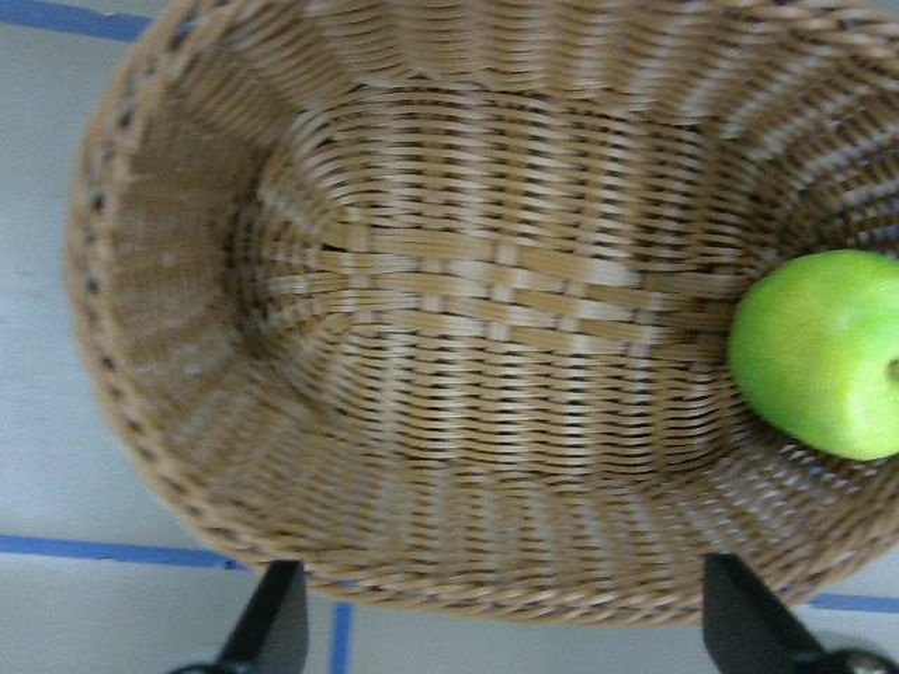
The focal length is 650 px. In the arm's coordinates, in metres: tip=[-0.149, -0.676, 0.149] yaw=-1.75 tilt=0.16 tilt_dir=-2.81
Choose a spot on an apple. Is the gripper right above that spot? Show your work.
Apple: at (812, 347)
Going straight down, the gripper lands at: (456, 396)
Error right in the picture ≈ 0.130 m
Error up in the picture ≈ 0.033 m
Picture right, in the arm's axes = (cos(yaw), sin(yaw)) = (cos(-1.75), sin(-1.75)) = (-0.178, -0.984)
Picture up, in the arm's axes = (-sin(yaw), cos(yaw)) = (0.984, -0.178)
Move = error right × picture right + error up × picture up = 0.130 × (-0.178, -0.984) + 0.033 × (0.984, -0.178) = (0.009, -0.134) m
Target = tip + move = (-0.149, -0.676) + (0.009, -0.134) = (-0.140, -0.810) m
Distance to move = √(0.009² + (-0.134)²) = 0.134 m
Lined up (within 0.02 m)? 0.134 ≥ 0.02, so no
